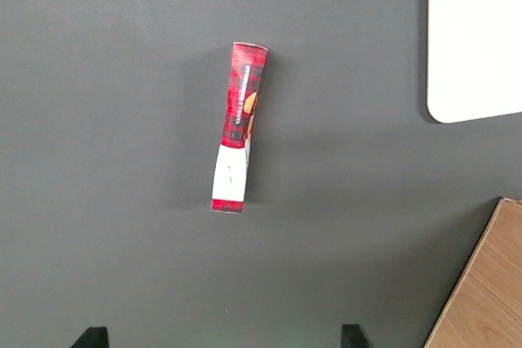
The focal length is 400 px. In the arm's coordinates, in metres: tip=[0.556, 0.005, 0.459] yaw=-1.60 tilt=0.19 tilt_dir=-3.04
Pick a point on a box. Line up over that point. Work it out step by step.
Box: at (237, 126)
Where the gripper would land: (231, 146)
Error right in the picture ~ 0.007 m
Error up in the picture ~ 0.024 m
Picture right, in the arm's axes = (cos(yaw), sin(yaw)) = (cos(-1.60), sin(-1.60)) = (-0.029, -1.000)
Picture up, in the arm's axes = (-sin(yaw), cos(yaw)) = (1.000, -0.029)
Move = error right * picture right + error up * picture up = 0.007 * (-0.029, -1.000) + 0.024 * (1.000, -0.029) = (0.024, -0.008) m
Goal = tip + move = (0.556, 0.005) + (0.024, -0.008) = (0.580, -0.003) m
Distance to move = sqrt(0.024**2 + (-0.008)**2) = 0.025 m
Lined up already (within 0.02 m)? 0.025 >= 0.02, so no
